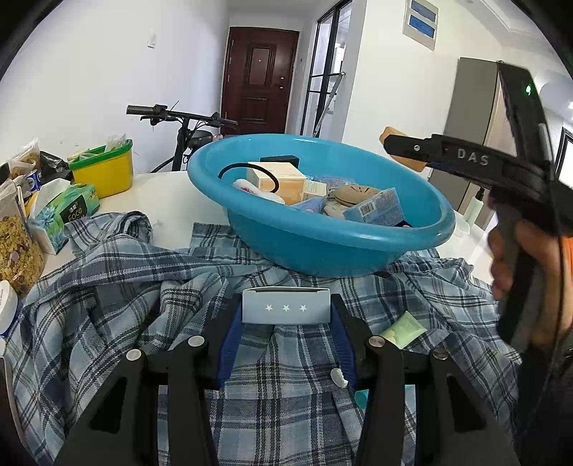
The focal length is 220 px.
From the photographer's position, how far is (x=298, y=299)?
114mm

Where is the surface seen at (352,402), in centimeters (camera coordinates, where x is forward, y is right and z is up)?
(13.2, 5.1, -12.3)

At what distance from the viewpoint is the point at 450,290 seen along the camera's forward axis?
0.775 feet

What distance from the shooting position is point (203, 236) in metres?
0.27

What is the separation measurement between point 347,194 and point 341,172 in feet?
0.45

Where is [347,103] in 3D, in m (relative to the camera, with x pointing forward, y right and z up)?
(1.270, 0.431, 0.965)

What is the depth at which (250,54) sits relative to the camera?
269.4cm

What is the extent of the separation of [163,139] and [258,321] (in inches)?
62.91

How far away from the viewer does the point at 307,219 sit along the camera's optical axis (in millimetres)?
140

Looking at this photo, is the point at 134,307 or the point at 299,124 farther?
the point at 299,124

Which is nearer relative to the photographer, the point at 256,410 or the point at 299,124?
the point at 256,410

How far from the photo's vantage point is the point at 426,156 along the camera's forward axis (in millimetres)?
132

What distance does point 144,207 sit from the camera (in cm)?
31.0

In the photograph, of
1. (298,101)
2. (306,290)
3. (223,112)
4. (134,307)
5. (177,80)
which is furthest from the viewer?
(223,112)

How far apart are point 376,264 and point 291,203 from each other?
12.1 cm

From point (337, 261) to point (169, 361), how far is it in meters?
0.16

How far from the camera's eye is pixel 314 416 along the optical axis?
0.405ft

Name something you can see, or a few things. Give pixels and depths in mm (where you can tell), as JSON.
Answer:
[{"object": "blue basin", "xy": [322, 247]}, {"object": "pale green tube", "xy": [403, 330], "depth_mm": 174}, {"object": "green tissue pack", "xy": [68, 212]}, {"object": "bicycle", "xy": [180, 142], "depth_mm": 716}, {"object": "plaid shirt", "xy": [118, 287], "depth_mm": 154}]
